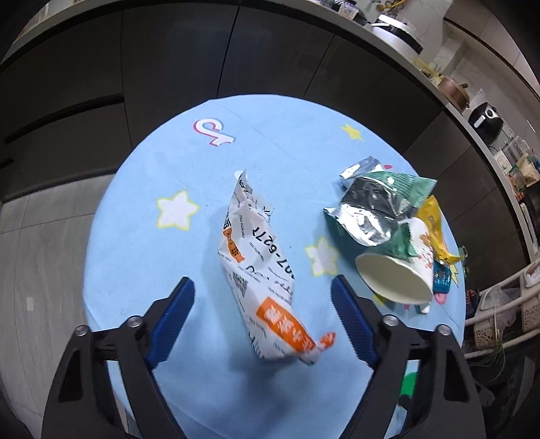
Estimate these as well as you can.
Who is nearer to the camera, point (131, 195) or point (337, 380)? Answer in a sentence.

Point (337, 380) is nearer the lens.

What's the z-distance of point (395, 202) from the camera? Answer in a sentence.

The depth is 6.2 in.

Depth reading at point (179, 123)? Tell me briefly.

Close to 8.3 in.

